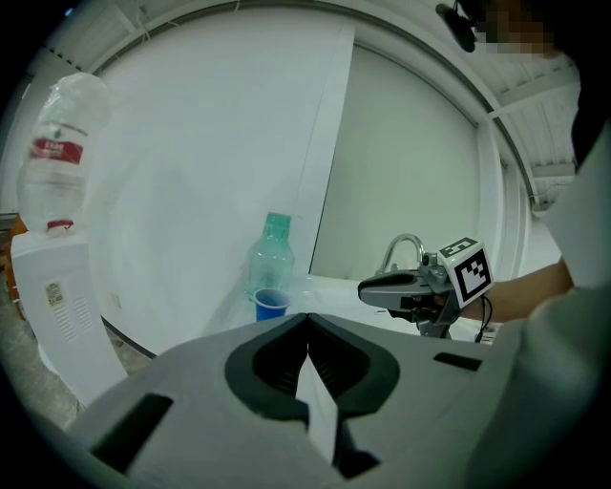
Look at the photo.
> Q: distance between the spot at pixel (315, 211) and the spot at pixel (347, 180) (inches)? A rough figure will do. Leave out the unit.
11
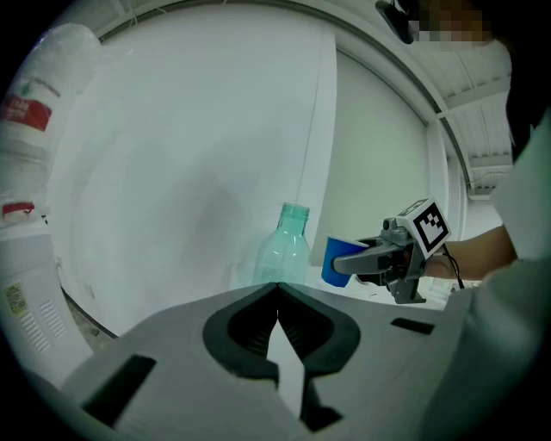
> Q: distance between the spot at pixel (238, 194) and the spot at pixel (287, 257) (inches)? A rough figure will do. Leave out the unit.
9
